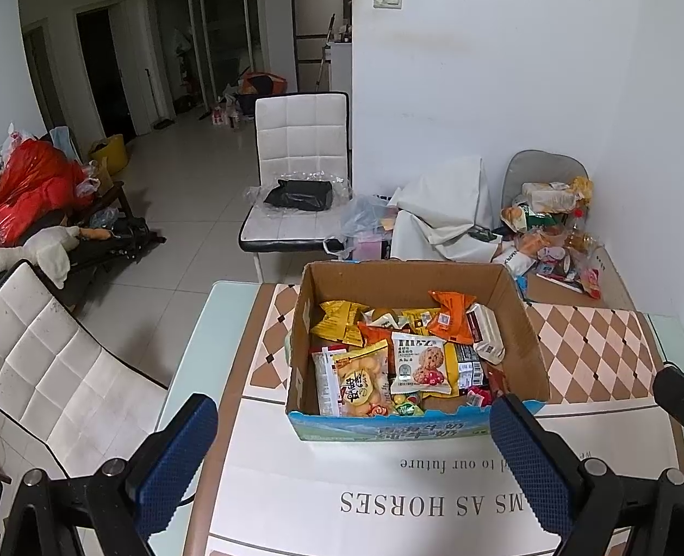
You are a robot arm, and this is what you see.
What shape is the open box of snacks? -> Rectangular
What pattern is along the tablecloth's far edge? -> It has a pattern of brown and pale diamonds.
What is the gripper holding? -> Nothing
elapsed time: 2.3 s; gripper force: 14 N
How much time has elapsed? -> The elapsed time is 2.3 s.
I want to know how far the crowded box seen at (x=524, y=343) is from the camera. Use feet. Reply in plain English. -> 1.4 ft, roughly.
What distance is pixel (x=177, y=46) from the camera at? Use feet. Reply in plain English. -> About 11.2 ft from the camera.
